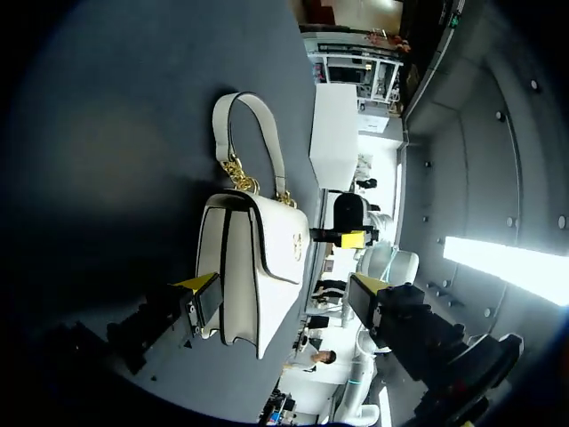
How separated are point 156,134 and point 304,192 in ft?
1.592

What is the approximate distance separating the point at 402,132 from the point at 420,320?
558.1 cm

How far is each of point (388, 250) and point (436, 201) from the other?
12.706 feet

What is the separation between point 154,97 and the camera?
3.04 inches

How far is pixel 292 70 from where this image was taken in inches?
12.26

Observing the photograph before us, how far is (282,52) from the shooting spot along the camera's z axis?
0.796ft

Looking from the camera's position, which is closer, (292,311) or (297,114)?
(297,114)

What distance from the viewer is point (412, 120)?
3.685 m

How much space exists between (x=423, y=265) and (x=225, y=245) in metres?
4.527

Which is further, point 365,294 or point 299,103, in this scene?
point 299,103

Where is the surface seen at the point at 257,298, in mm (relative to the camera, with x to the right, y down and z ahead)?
(-19, 63, 126)

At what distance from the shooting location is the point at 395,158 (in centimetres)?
461.8

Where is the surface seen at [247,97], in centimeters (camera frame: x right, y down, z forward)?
(-3.6, -11.3, 15.8)

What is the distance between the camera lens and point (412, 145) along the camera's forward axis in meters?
3.882

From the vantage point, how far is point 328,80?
262.9 centimetres

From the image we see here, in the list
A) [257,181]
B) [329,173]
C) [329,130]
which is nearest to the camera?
[257,181]

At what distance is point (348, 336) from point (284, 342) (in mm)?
4114

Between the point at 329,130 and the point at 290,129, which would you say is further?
the point at 329,130

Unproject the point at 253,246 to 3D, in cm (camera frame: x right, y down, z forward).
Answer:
(-2.1, 2.4, 12.9)

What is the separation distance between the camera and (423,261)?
322.3 cm

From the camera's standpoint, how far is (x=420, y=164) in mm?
3593

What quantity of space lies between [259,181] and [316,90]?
21.61 inches

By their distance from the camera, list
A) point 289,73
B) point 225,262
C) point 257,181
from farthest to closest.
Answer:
point 289,73
point 257,181
point 225,262
